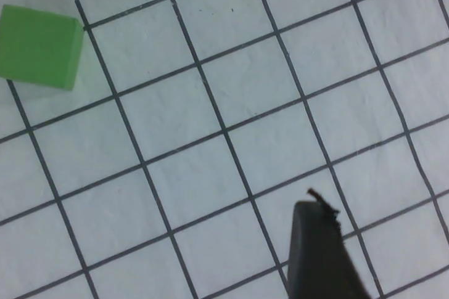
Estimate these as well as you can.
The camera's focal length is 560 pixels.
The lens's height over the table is thirty centimetres.
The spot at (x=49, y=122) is zero centimetres above the table.
